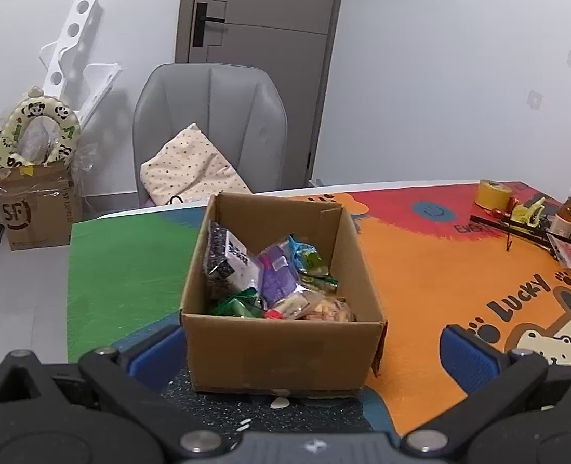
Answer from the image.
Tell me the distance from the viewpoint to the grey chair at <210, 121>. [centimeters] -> That's 116.1 cm.
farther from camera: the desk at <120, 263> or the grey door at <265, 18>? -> The grey door is the farther one.
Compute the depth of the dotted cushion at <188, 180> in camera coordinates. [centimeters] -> I'd say 108.4 cm.
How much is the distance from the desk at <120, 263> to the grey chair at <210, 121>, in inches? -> Looks like 31.2 in.
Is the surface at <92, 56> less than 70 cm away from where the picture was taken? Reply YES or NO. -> NO
